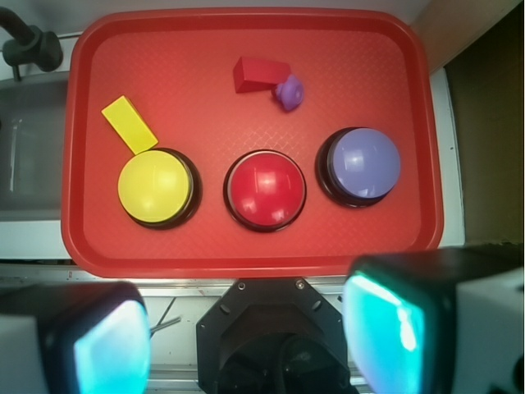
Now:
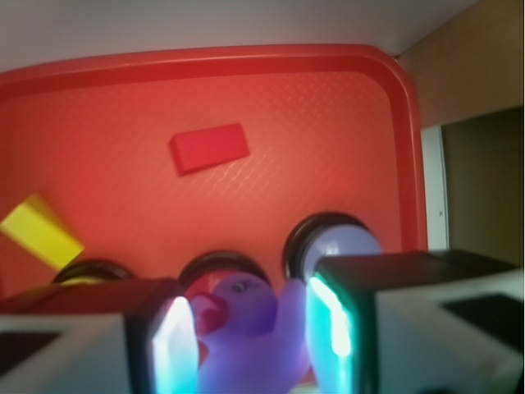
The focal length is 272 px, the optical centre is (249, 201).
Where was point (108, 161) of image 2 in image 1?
[187, 79]
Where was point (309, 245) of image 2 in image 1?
[337, 142]
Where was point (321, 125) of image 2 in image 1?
[349, 67]
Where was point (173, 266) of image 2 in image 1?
[226, 159]
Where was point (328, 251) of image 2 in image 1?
[353, 147]
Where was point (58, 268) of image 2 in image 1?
[137, 155]
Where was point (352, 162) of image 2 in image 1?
[373, 97]
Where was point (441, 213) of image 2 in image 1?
[452, 148]
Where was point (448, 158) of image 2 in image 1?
[455, 103]
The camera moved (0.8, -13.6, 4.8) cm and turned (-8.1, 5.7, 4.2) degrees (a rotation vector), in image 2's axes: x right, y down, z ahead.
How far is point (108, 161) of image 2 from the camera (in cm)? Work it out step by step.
In image 1: (187, 79)
Lens distortion: small
Without the rotation = (187, 79) rotated by (8.1, -5.7, -4.2) degrees = (140, 31)
Parallax in y = 31 - 161 = -130 px
Pixels from centre = 31 - 201 = -170 px
Depth = (focal length * move down - pixels from centre * move ahead) / parallax = (272 * (-13.6) - (-170) * 4.8) / (-130) = (-3699.2 - (-816)) / (-130) = -2883.2 / (-130) = 22.2 cm
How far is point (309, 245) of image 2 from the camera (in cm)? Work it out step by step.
In image 1: (337, 142)
Lens distortion: small
Without the rotation = (337, 142) rotated by (8.1, -5.7, -4.2) degrees = (305, 97)
Parallax in y = 97 - 245 = -148 px
Pixels from centre = 97 - 201 = -104 px
Depth = (focal length * move down - pixels from centre * move ahead) / parallax = (272 * (-13.6) - (-104) * 4.8) / (-148) = (-3699.2 - (-499.2)) / (-148) = -3200 / (-148) = 21.6 cm
